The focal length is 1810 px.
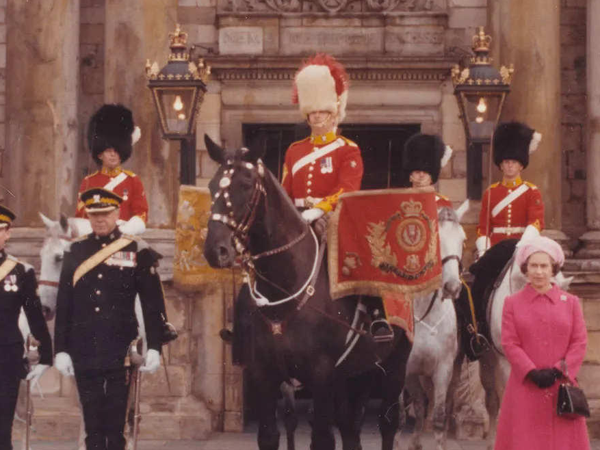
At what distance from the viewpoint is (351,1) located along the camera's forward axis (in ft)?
67.7

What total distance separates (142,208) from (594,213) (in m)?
6.20

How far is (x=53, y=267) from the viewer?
14.5 m

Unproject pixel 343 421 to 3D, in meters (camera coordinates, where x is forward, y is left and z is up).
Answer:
(11.97, -0.29, -1.30)

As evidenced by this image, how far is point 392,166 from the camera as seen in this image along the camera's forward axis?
1973 centimetres

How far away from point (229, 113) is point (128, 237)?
28.7 ft

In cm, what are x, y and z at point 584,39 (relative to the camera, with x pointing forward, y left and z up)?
(2070, -325, 212)

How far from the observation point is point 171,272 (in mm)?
19466

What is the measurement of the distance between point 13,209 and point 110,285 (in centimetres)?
889

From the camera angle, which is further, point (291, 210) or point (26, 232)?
point (26, 232)

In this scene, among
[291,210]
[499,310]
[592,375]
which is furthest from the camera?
[592,375]

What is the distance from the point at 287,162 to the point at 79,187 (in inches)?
329

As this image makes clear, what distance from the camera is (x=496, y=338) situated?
591 inches

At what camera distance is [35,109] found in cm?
2001

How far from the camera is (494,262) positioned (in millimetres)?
15322

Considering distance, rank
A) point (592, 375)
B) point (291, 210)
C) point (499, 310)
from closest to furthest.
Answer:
point (291, 210) < point (499, 310) < point (592, 375)

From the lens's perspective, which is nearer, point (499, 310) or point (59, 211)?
point (499, 310)

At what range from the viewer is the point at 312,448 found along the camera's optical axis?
1226cm

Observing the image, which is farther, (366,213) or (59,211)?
(59,211)

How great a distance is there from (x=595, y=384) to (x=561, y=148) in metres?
2.86

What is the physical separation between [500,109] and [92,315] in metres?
7.57

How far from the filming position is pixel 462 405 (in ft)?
64.2

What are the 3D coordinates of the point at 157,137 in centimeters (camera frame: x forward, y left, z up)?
(1996, 156, 97)
